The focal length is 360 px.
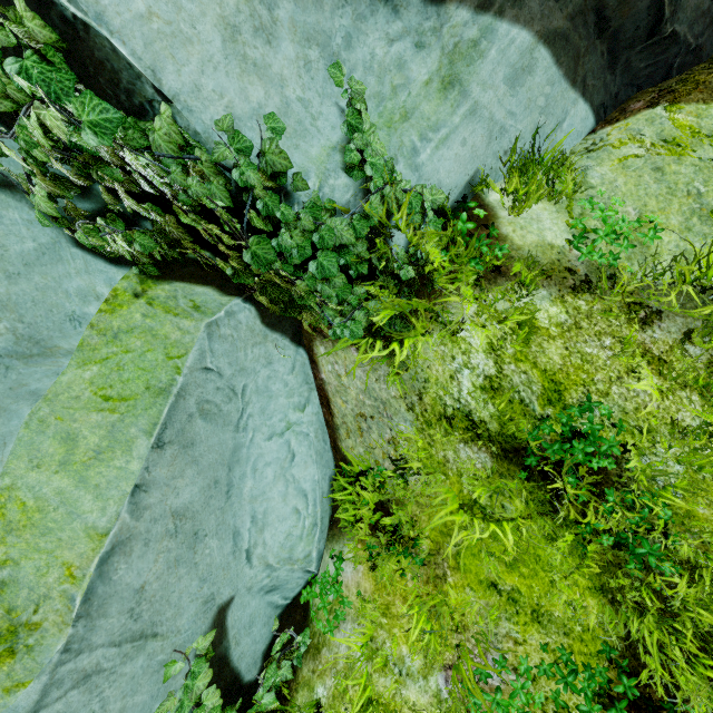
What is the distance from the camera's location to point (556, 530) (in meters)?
2.57

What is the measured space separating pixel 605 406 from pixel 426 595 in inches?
77.2

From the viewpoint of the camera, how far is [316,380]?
11.0ft

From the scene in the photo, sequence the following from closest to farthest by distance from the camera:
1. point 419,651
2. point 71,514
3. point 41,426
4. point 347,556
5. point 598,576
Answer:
point 71,514, point 41,426, point 598,576, point 419,651, point 347,556

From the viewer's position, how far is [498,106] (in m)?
2.67

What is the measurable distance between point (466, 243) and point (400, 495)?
2036 millimetres

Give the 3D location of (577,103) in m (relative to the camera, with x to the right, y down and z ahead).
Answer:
(1.81, -2.07, 2.91)

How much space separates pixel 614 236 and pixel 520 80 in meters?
1.34

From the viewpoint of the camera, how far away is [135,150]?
1.90 meters

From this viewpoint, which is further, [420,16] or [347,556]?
[347,556]

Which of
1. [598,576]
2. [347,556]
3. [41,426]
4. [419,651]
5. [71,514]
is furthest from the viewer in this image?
[347,556]

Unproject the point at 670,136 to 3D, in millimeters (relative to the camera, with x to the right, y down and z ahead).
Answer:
(2405, -1688, 2734)

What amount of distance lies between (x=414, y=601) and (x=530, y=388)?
1.84m

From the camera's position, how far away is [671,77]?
3.00 meters

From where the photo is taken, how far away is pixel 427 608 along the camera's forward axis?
8.38 feet

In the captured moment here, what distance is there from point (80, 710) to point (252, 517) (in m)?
1.32

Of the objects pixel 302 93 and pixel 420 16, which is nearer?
pixel 302 93

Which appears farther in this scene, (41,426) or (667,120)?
(667,120)

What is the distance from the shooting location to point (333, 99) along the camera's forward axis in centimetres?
240

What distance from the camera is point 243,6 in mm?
1949

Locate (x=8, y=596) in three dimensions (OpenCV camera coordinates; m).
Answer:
(-1.77, 1.22, 1.81)

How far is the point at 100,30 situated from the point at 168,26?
1.02 feet

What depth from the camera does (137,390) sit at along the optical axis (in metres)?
2.30
